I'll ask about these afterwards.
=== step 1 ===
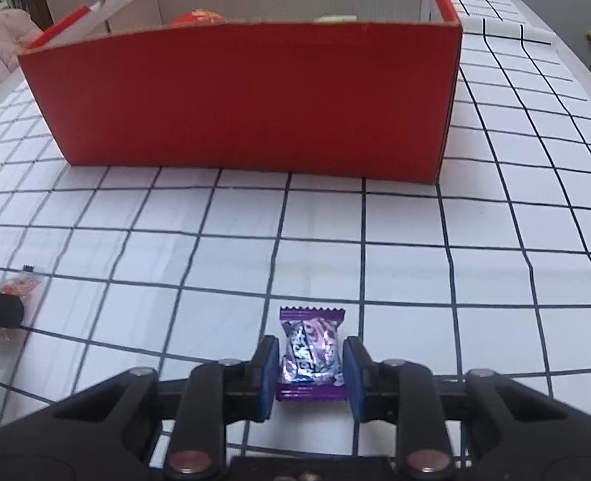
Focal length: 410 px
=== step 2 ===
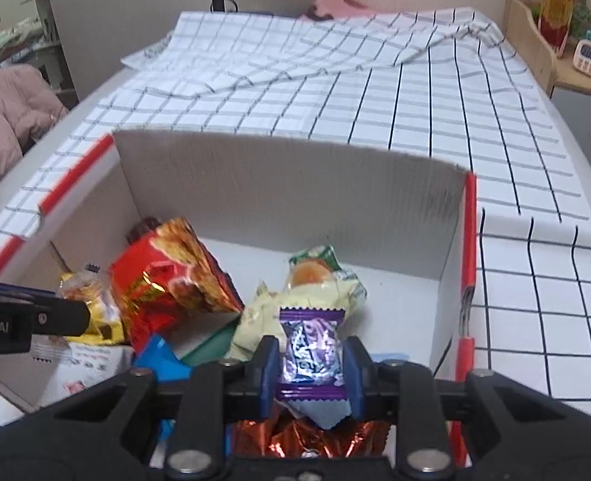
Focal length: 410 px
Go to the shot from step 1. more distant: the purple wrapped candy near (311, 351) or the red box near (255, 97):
The red box.
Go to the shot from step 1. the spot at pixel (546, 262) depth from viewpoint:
0.200 metres.
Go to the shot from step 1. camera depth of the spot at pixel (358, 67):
0.185 metres.
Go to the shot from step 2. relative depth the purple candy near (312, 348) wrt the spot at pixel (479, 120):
-0.338 metres.
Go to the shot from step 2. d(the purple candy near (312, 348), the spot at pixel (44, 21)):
3.505 metres.
